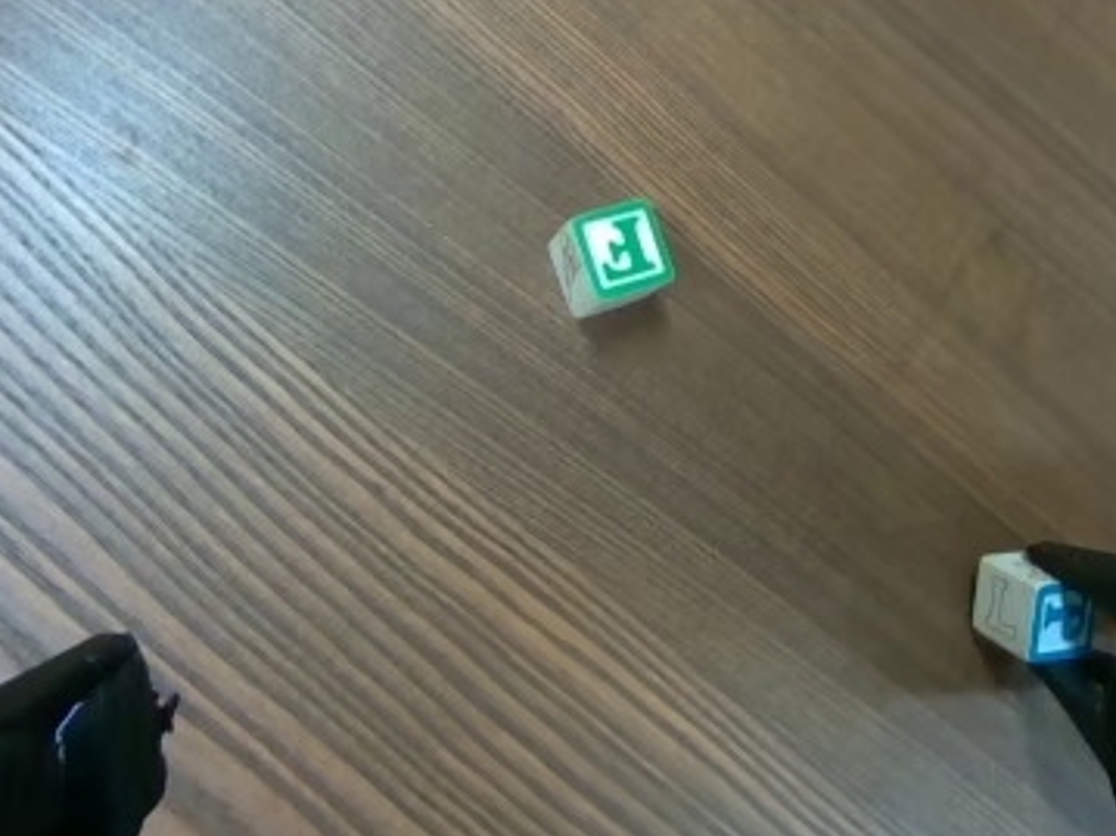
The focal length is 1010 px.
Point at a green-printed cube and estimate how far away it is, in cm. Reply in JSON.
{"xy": [607, 247], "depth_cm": 33.1}
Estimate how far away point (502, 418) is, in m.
0.340
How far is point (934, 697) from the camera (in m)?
0.372
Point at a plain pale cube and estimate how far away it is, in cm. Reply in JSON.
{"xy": [1030, 613], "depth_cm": 35.8}
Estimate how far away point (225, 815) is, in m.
0.293
